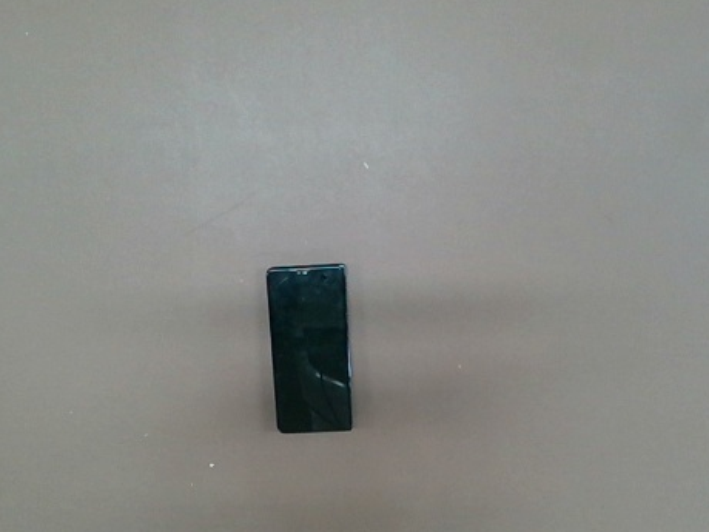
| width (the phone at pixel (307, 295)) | 71 millimeters |
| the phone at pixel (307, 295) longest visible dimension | 154 millimeters |
